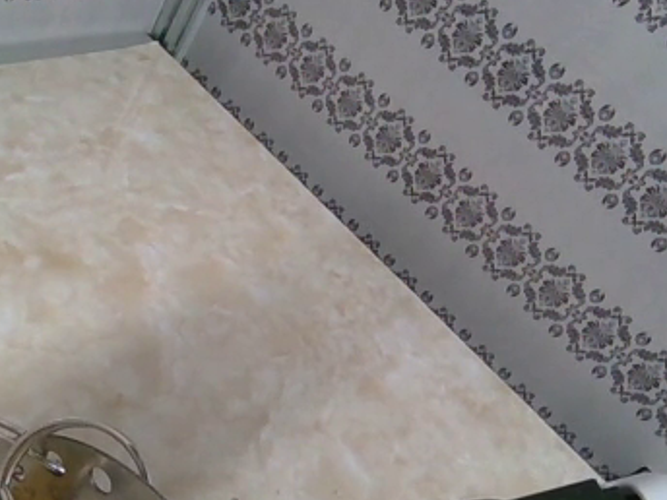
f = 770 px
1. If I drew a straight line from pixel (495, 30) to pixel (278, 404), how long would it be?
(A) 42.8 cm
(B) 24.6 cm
A
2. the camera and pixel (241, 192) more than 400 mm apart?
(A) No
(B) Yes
B
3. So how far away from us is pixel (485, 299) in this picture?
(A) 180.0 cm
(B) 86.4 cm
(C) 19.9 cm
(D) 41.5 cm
B
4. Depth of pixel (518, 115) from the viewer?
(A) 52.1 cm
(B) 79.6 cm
B
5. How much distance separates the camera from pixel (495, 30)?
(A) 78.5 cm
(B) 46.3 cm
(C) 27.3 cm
A
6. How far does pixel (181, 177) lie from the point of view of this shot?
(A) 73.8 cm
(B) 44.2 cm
A
